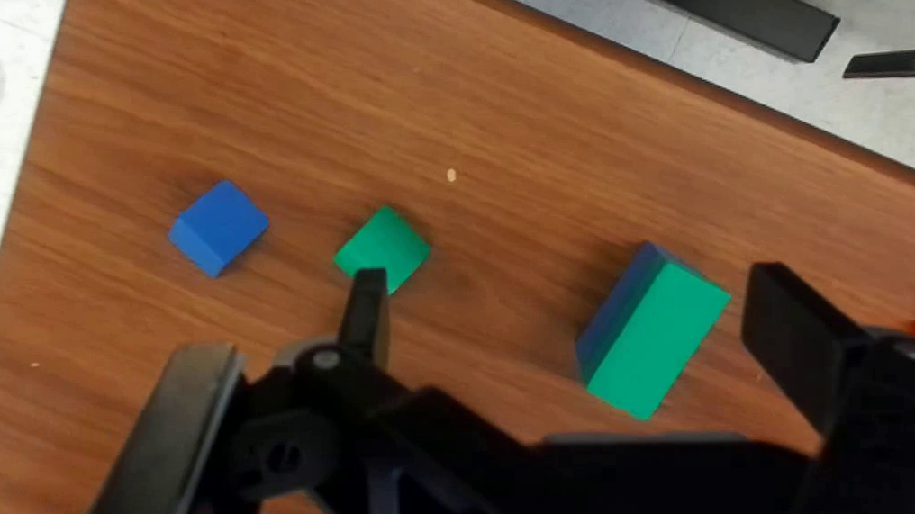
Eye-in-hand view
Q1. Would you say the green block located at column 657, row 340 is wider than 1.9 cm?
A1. yes

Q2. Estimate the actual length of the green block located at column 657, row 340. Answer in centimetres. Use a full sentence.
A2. The span of the green block located at column 657, row 340 along its longest direction is 6.6 cm.

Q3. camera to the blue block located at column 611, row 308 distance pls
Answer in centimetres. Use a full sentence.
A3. In this image, the depth of the blue block located at column 611, row 308 is roughly 29.5 cm.

